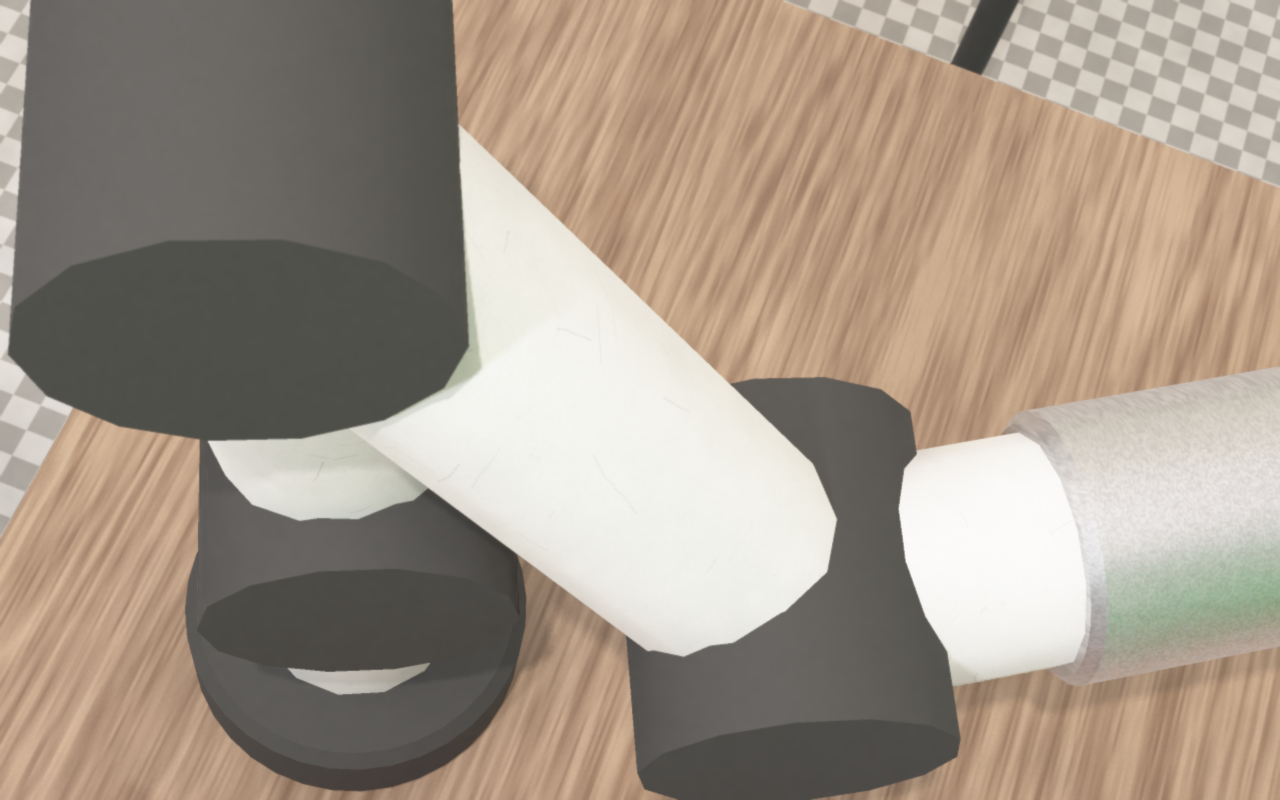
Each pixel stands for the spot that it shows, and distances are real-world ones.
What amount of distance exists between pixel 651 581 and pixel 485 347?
82 mm

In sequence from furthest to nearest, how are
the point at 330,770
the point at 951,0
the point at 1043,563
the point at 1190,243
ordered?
1. the point at 951,0
2. the point at 1190,243
3. the point at 330,770
4. the point at 1043,563

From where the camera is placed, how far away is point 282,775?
0.600 metres

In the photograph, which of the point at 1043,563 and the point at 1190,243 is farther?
the point at 1190,243

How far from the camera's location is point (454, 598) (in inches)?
18.57

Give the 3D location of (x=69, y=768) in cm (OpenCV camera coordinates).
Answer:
(-17.7, 11.5, 59.7)

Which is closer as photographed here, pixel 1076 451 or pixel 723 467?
pixel 723 467

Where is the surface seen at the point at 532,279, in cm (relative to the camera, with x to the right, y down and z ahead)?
(-2.1, -2.4, 37.7)

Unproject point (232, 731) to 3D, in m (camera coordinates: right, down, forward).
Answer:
(-0.125, 0.102, 0.591)

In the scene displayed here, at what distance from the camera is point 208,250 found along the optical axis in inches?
12.18

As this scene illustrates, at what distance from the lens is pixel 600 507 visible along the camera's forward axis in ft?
1.335

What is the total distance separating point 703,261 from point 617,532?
30.3 centimetres

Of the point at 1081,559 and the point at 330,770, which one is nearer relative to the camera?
the point at 1081,559

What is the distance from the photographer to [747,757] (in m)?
0.462

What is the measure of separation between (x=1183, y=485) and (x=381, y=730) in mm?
250

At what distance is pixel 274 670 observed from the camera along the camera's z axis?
22.94 inches

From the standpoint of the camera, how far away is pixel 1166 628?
47.6 cm

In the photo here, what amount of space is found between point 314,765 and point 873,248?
11.23 inches

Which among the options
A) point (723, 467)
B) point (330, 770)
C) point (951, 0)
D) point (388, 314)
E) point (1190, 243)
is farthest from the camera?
point (951, 0)

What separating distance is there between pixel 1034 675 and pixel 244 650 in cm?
28.5

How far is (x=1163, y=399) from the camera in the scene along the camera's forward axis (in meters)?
0.493

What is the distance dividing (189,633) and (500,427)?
24.0cm

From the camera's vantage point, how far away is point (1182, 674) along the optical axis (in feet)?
2.162
